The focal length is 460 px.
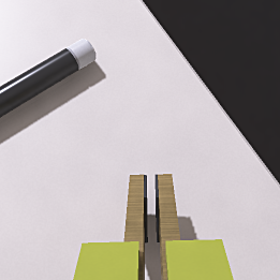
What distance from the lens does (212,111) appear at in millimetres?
208

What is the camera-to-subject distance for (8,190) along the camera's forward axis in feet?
0.62

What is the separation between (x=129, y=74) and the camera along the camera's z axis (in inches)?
8.36

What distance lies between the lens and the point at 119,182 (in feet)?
0.63

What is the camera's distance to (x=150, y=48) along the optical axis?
0.22m

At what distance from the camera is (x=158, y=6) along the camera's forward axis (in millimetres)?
980
